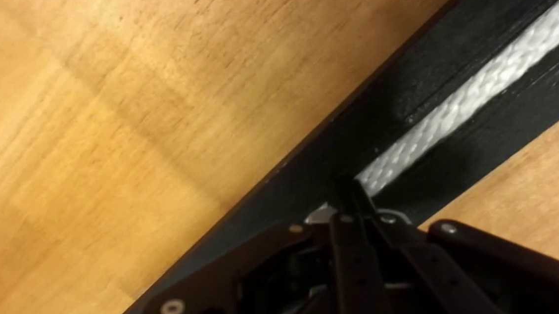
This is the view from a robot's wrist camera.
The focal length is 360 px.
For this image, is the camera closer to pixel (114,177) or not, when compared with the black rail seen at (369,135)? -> no
